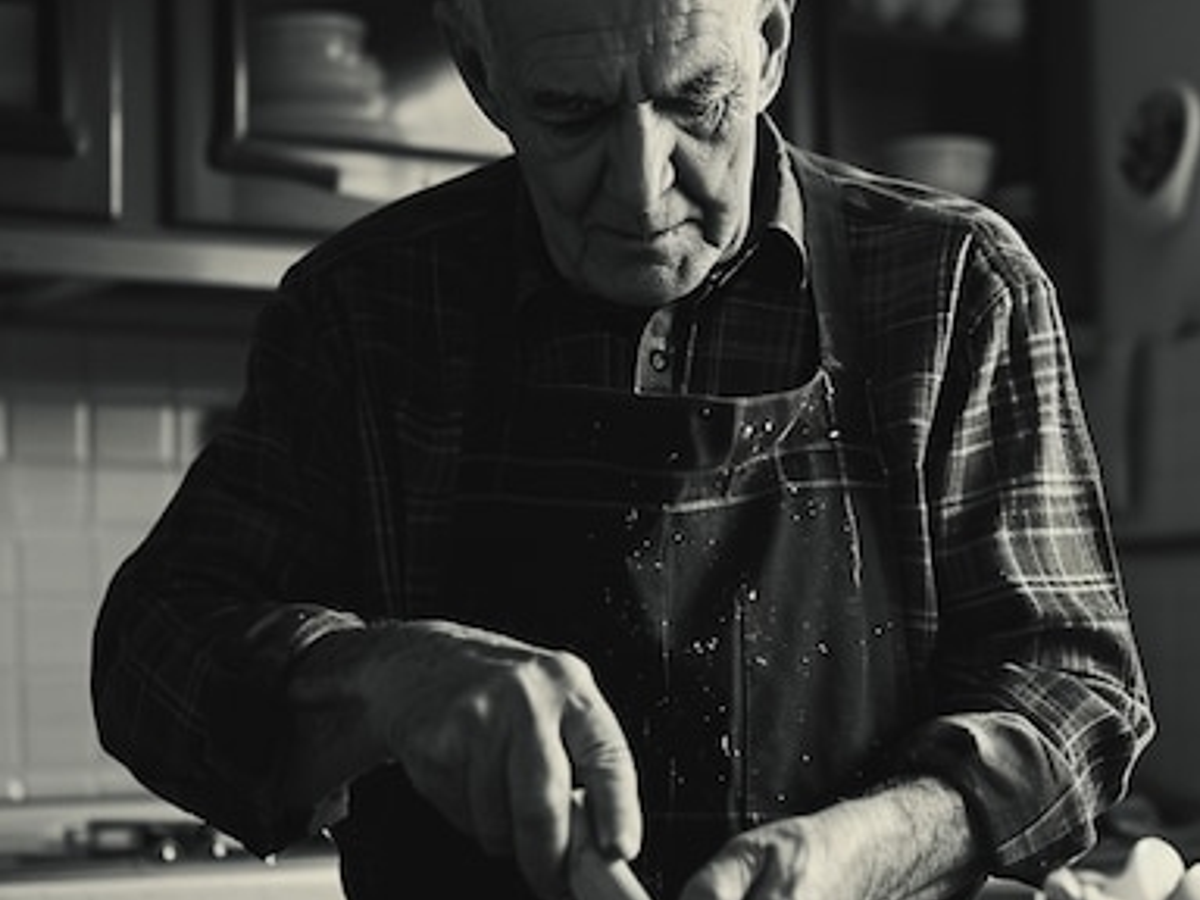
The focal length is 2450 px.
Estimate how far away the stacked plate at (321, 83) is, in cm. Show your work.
Opposite edges: (248, 76), (386, 76)
True size ~ 14.6 cm
Apparent size = 386 - 248 = 138 px
Depth = focal length * true size / apparent size = 2450 * 14.6 / 138 = 259.2 cm
